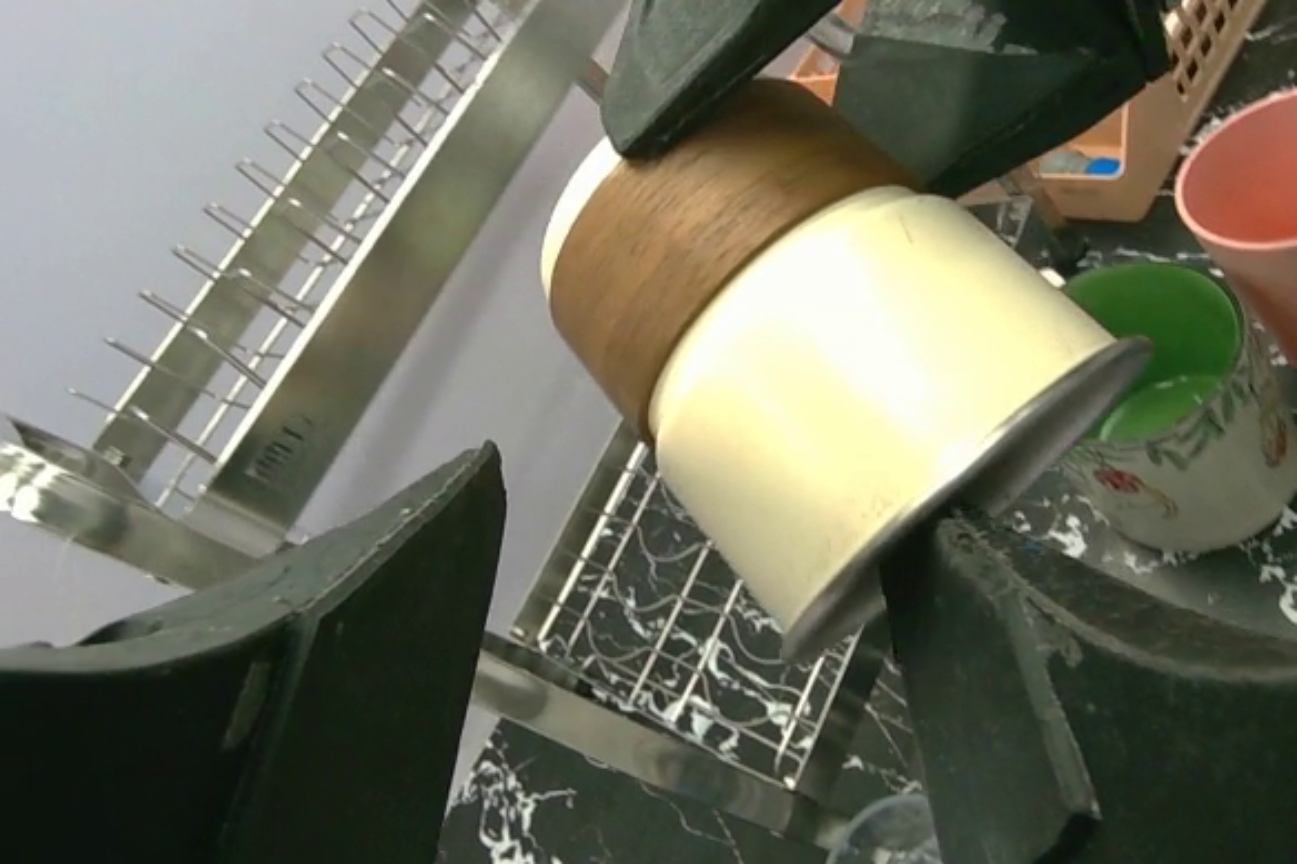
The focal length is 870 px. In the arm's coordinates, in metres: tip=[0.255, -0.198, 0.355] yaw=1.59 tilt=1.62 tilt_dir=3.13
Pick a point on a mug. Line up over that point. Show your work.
Mug: pixel (1191, 465)
Spot straight below the gripper: (683, 480)
Gap right in the image ≈ 0.061 m
Gap up in the image ≈ 0.138 m
Image right, in the arm's axes = (cos(yaw), sin(yaw)) = (cos(1.59), sin(1.59)) = (-0.019, 1.000)
Image up, in the arm's axes = (-sin(yaw), cos(yaw)) = (-1.000, -0.019)
Move = gap right × image right + gap up × image up = 0.061 × (-0.019, 1.000) + 0.138 × (-1.000, -0.019) = (-0.139, 0.058) m
New position = tip + move = (0.255, -0.198) + (-0.139, 0.058) = (0.116, -0.140) m
Distance to move = √((-0.139)² + 0.058²) = 0.151 m
Lined up already (within 0.02 m)? 0.151 ≥ 0.02, so no
